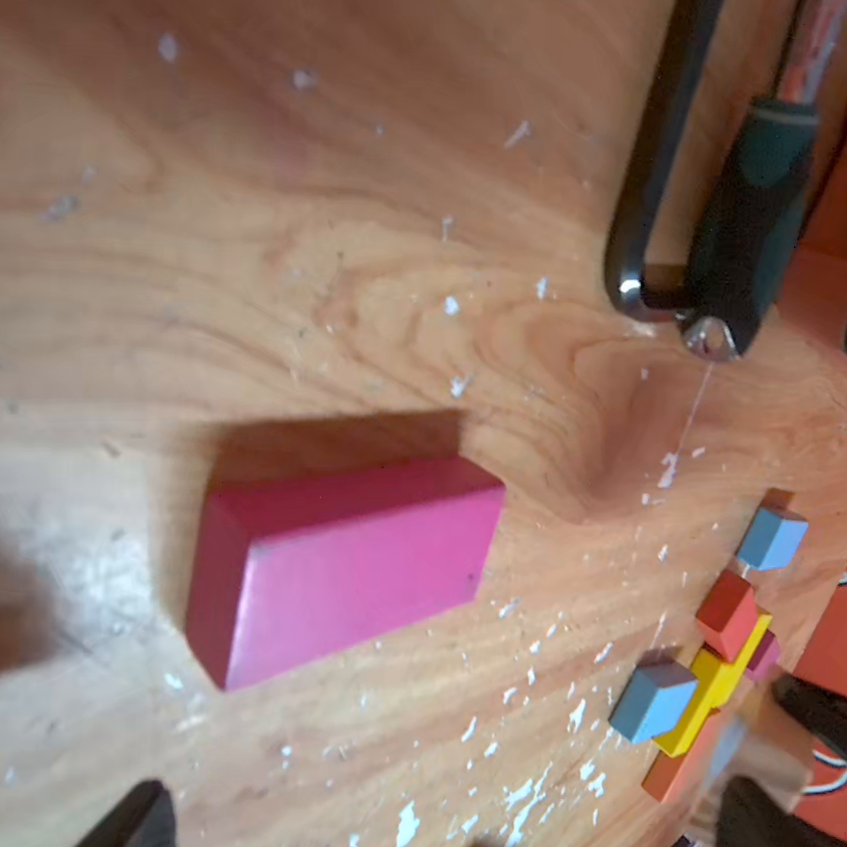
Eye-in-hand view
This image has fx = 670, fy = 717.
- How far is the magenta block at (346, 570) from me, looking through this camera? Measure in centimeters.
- The distance between the lens and the magenta block at (346, 570) is 11.3 centimeters.
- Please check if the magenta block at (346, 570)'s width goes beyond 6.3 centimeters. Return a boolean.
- False
